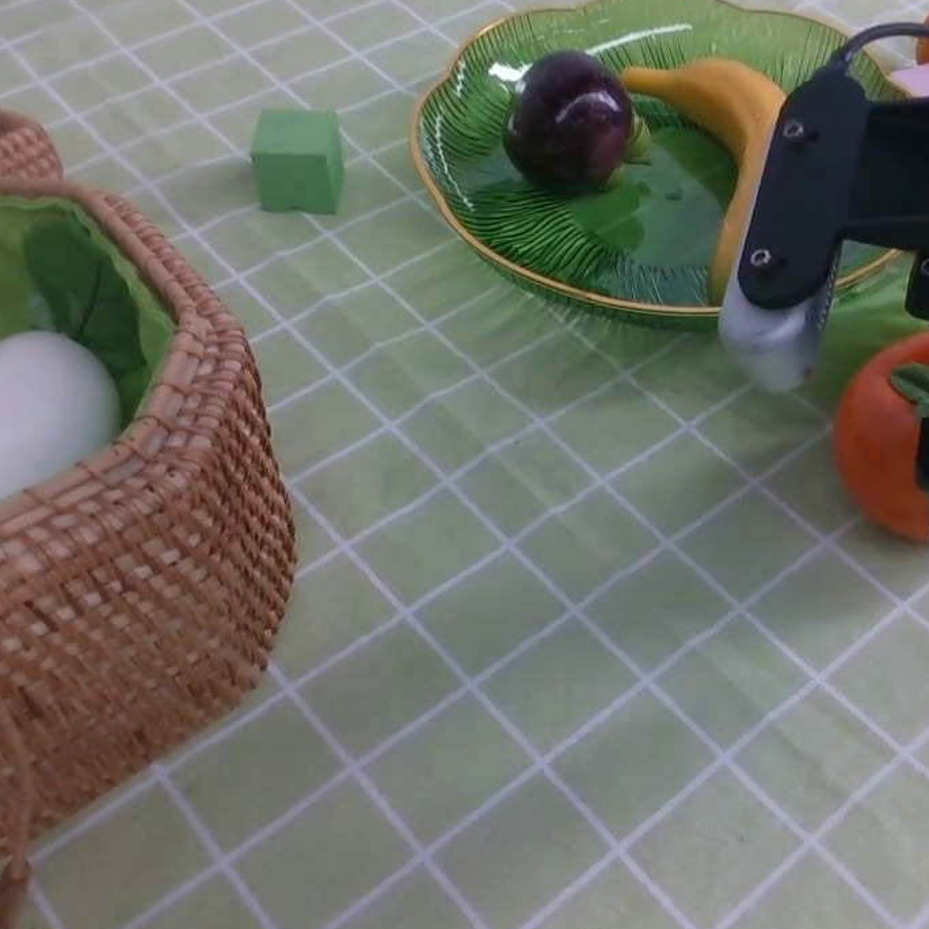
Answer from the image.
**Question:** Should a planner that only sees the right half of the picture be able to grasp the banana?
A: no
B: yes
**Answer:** B

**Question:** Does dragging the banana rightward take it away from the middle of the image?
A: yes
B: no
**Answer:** A

